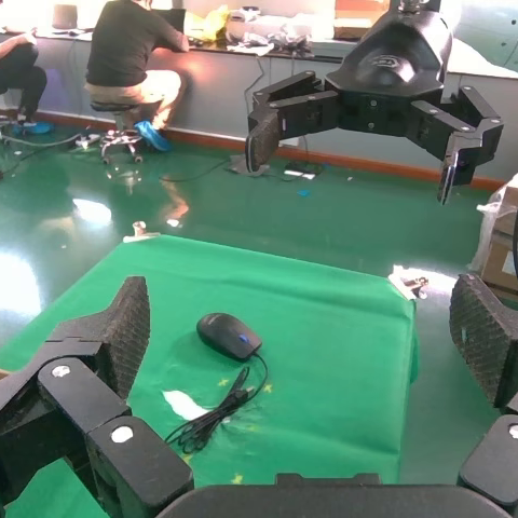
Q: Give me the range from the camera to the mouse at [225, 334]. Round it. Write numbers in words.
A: Seventy centimetres.
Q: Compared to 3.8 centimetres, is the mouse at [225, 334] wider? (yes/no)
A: Yes.
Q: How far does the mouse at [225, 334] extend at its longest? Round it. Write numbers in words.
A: Ten centimetres.
